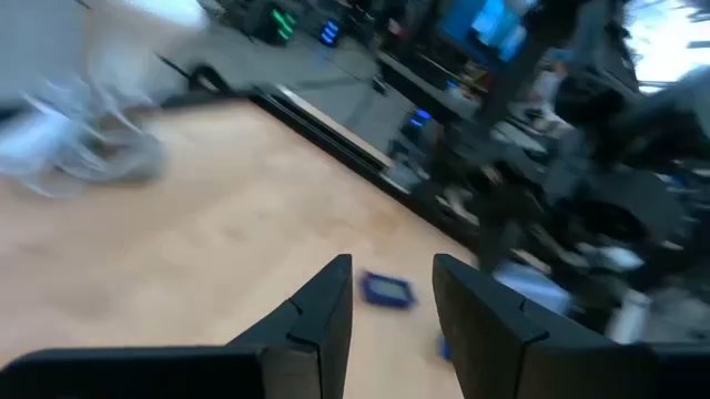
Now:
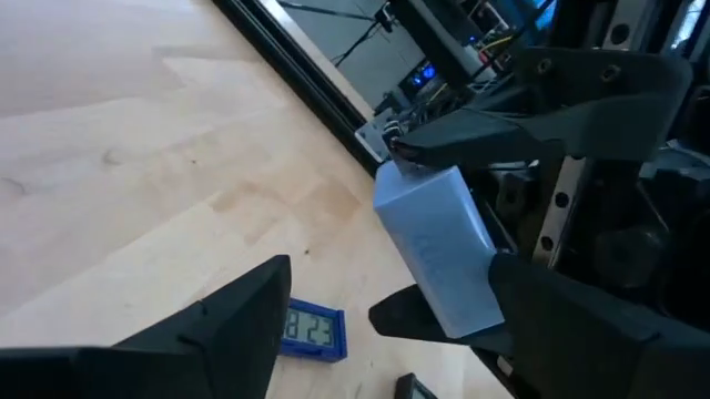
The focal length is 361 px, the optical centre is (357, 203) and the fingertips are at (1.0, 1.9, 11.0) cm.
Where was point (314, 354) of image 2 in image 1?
[396, 303]
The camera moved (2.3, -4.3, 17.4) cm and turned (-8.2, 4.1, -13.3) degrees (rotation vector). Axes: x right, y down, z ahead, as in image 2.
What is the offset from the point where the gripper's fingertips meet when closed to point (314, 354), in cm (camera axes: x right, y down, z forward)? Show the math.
Same point in image 1: (396, 303)
Lens distortion: small
Corrected for the turn = (396, 303) rotated by (8.2, -4.1, 13.3) degrees = (352, 252)
Shift in y = 252 - 354 = -102 px
Pixels from centre = 252 - 203 = 49 px
Depth = (focal length · move down - pixels from centre · move ahead) / shift = (361 · (-4.3) - 49 · 17.4) / (-102) = (-1552.3 - 852.6) / (-102) = -2404.9 / (-102) = 23.6 cm
Right of the camera = (x - centre x) · depth / focal length = (314 - 357) · 23.6 / 361 = -2.8 cm
Down from the camera = (y - centre y) · depth / focal length = (354 - 203) · 23.6 / 361 = 9.9 cm
Offset = (right, down, depth) - fingertips = (-2.8, 9.9, 23.6) - (1.0, 1.9, 11.0) = (-3.8, 8.0, 12.6) cm
If I closed now, would that point be between the fingertips? no
